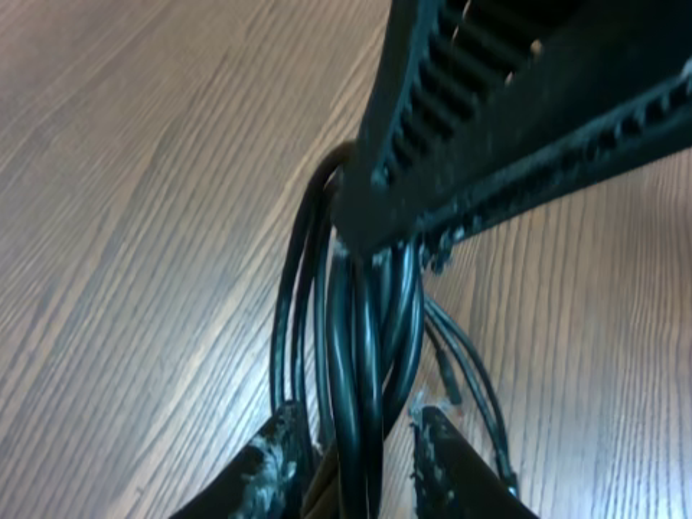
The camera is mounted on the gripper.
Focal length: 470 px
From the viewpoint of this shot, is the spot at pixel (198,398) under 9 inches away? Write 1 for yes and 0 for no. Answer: 0
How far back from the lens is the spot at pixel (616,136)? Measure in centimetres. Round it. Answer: Roughly 8 centimetres from the viewpoint.
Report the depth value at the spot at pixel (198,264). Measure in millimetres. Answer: The depth is 352 millimetres.
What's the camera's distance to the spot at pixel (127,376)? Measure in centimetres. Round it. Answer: 31 centimetres or so.
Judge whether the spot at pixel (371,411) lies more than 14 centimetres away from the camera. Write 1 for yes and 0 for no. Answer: 0
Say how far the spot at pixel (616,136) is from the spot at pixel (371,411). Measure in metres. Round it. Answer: Roughly 0.07 metres in a straight line.
